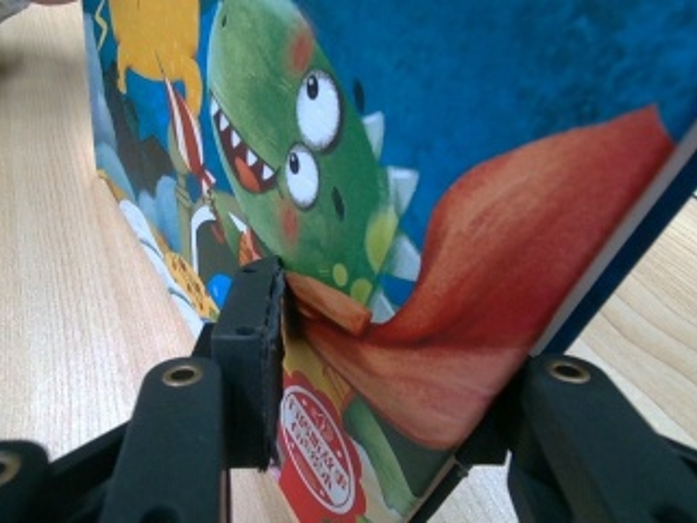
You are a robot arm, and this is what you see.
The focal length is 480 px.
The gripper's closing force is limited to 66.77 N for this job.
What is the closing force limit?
The closing force limit is 66.77 N.
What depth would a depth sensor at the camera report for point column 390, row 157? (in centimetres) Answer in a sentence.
I'd estimate 6.7cm.
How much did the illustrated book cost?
I can't tell its price from the photo.
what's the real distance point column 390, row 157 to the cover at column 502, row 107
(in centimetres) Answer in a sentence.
The distance is about 1.7cm.
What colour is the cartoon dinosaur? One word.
Green
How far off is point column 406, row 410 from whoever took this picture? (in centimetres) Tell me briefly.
7.6cm from the camera.
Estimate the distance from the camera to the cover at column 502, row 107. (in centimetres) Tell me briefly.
Somewhere near 5.4cm.
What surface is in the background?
A light wood-grain surface
